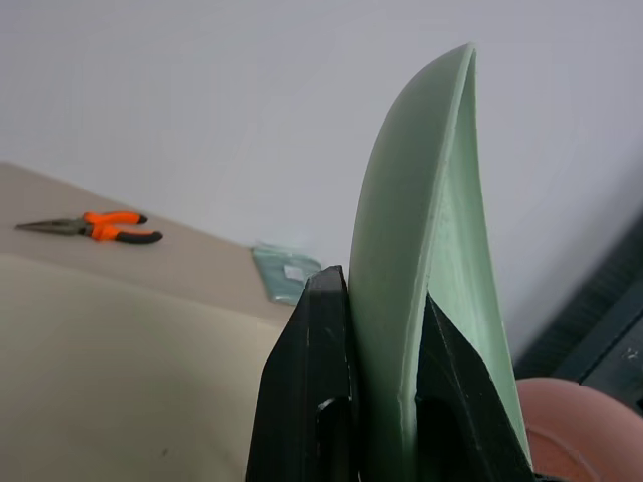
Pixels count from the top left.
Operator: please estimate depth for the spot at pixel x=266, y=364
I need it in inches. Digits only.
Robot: 2.5
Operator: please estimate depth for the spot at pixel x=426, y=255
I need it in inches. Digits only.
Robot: 2.4
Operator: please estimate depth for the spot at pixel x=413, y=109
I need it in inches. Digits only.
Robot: 3.0
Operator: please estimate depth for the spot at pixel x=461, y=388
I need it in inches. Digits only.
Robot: 2.3
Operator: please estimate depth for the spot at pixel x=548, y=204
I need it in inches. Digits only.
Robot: 33.1
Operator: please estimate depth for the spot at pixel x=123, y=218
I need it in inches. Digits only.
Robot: 19.6
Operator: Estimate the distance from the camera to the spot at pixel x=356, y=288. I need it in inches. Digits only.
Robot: 2.9
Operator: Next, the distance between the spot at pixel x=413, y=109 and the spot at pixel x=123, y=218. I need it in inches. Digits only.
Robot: 19.7
